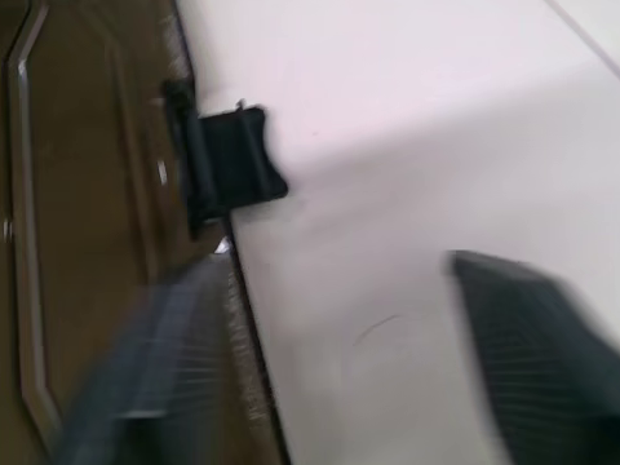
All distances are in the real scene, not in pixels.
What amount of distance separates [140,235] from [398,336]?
0.254 ft

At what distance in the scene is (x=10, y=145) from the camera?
152 millimetres

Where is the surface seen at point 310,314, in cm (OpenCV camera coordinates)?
(0.0, 2.2, 13.9)

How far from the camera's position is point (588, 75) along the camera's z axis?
202 mm

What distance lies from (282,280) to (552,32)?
6.11 inches

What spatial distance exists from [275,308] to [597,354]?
0.276 ft

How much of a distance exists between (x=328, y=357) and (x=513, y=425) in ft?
0.20

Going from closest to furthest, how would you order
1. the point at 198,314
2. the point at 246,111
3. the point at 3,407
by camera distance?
the point at 198,314, the point at 3,407, the point at 246,111

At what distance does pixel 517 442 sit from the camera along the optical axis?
0.08m

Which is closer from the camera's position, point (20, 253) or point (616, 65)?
point (20, 253)

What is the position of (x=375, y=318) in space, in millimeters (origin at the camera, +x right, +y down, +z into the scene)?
(17, 23, 140)

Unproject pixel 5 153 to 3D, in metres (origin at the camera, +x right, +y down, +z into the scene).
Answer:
(-0.095, -0.025, 0.151)

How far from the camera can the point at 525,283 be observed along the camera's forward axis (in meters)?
0.08

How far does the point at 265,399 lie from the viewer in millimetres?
124

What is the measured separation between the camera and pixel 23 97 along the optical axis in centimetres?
16.0

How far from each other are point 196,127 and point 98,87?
0.132ft

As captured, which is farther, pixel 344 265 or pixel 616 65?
pixel 616 65

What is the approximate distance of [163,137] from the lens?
16.0 cm

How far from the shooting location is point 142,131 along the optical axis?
16.0cm

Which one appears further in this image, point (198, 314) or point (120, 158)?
point (120, 158)

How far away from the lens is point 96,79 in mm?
166

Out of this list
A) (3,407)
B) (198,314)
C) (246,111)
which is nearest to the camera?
(198,314)

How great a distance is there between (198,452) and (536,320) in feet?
0.17
